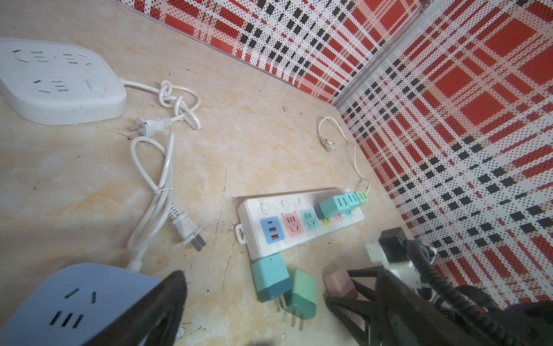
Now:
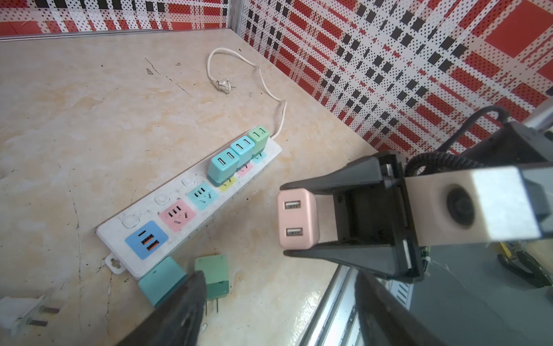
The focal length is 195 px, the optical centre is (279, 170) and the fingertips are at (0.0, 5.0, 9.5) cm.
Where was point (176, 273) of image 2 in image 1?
[284, 271]
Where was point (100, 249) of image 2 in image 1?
[232, 216]
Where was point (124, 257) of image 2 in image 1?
[258, 234]
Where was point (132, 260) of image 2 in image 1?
[261, 239]
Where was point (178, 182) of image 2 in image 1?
[296, 199]
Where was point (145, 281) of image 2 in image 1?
[264, 263]
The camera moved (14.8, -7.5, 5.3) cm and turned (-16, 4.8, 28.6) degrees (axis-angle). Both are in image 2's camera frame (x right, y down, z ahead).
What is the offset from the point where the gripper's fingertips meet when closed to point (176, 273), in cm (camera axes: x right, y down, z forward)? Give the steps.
In image 1: (284, 271)
Lens distortion: small
Corrected for the turn = (284, 271) rotated by (16, -4.8, -28.6) degrees = (299, 202)
Shift in x = 299 - 176 = 123 px
Pixels from centre = 299 - 279 = 20 px
Depth = (focal length × move right - pixels from centre × move ahead) / shift = (195 × 14.8 - 20 × 5.3) / 123 = (2886 - 106) / 123 = 2780 / 123 = 22.6 cm
Right of the camera ≈ -12.0 cm
Down from the camera ≈ 11.2 cm
Offset = (right, down, depth) - fingertips = (-12.0, 11.2, 22.6) - (0.0, 5.0, 9.5) = (-12.0, 6.2, 13.1) cm
Would closing now pinch that exact spot? no
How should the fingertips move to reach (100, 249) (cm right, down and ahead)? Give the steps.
In image 1: (232, 216)
Lens distortion: small
Corrected for the turn = (232, 216) rotated by (16, -4.8, -28.6) degrees = (231, 184)
Shift in x = 231 - 100 = 131 px
Pixels from centre = 231 - 279 = -48 px
Depth = (focal length × move right - pixels from centre × move ahead) / shift = (195 × 14.8 - (-48) × 5.3) / 131 = (2886 - (-254.4)) / 131 = 3140.4 / 131 = 24.0 cm
Right of the camera ≈ -22.1 cm
Down from the camera ≈ 9.1 cm
Offset = (right, down, depth) - fingertips = (-22.1, 9.1, 24.0) - (0.0, 5.0, 9.5) = (-22.1, 4.1, 14.5) cm
Would closing now pinch that exact spot? no
